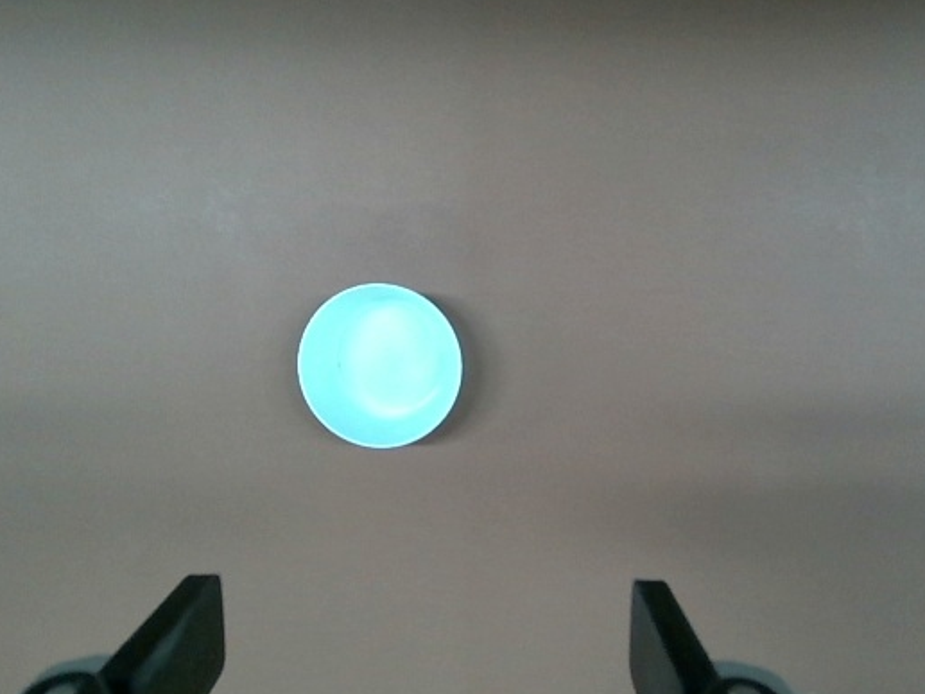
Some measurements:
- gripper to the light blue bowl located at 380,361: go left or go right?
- left
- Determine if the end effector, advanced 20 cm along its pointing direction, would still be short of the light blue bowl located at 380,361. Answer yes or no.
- yes
